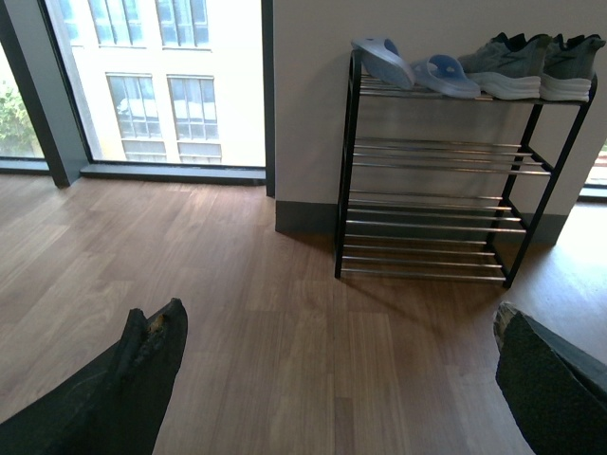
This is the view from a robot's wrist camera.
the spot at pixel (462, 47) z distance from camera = 0.877 meters
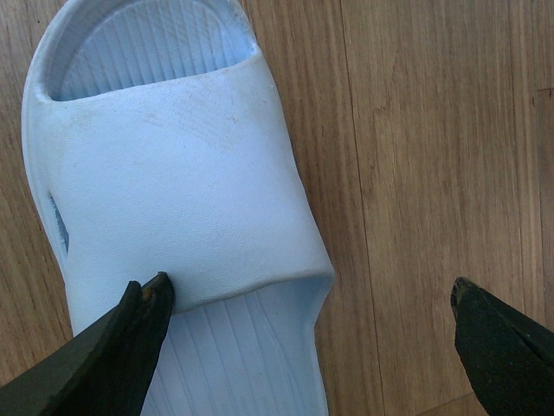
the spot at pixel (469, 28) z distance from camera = 0.187 meters
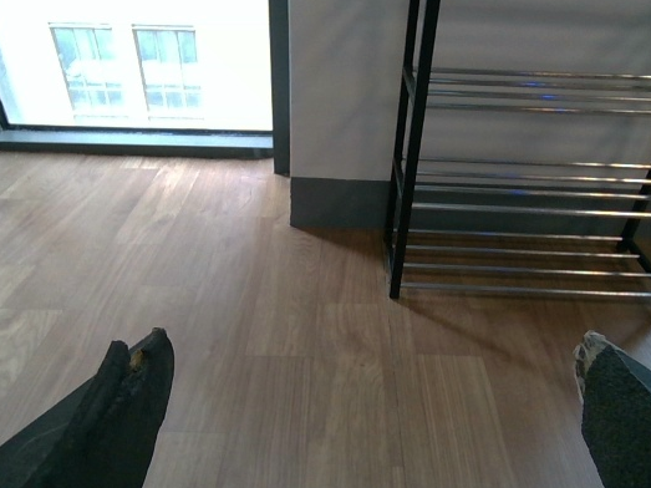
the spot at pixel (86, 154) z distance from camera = 1.429 meters
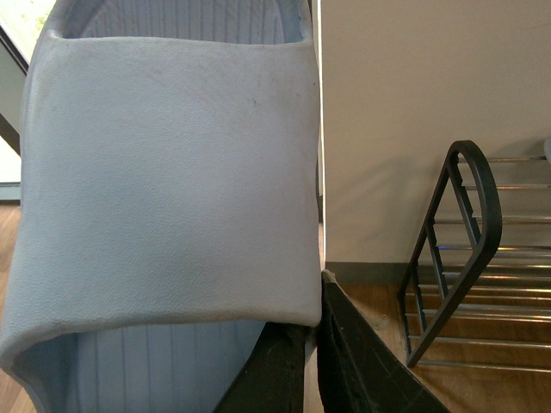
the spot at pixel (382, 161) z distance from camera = 0.511 meters
